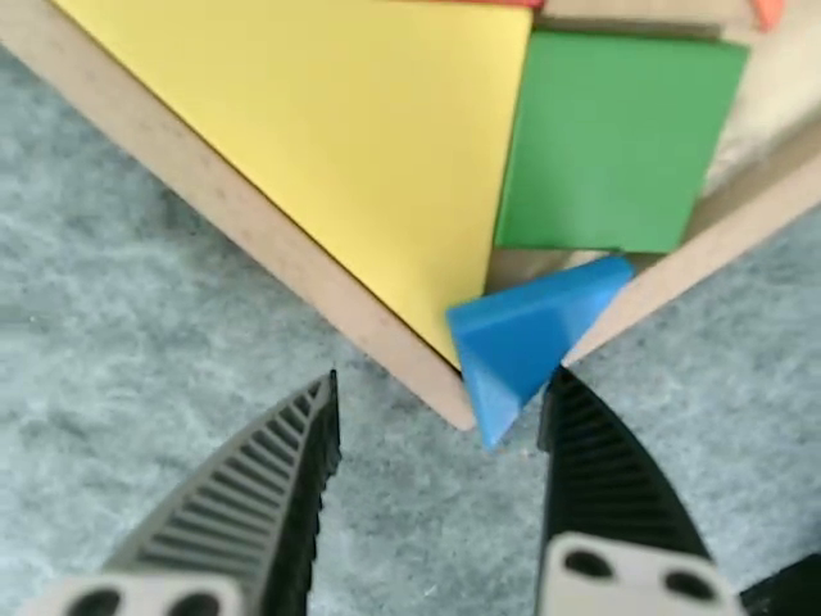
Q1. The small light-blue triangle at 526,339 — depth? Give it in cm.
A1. Its depth is about 10.9 cm.

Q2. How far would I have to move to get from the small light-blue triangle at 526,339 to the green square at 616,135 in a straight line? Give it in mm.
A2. I get 39 mm.

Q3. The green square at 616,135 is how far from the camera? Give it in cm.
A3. About 9.6 cm from the camera.

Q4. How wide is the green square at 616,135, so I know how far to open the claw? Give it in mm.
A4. My estimate is 35 mm.

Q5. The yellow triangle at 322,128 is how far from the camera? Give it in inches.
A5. It's roughly 3.7 in from the lens.

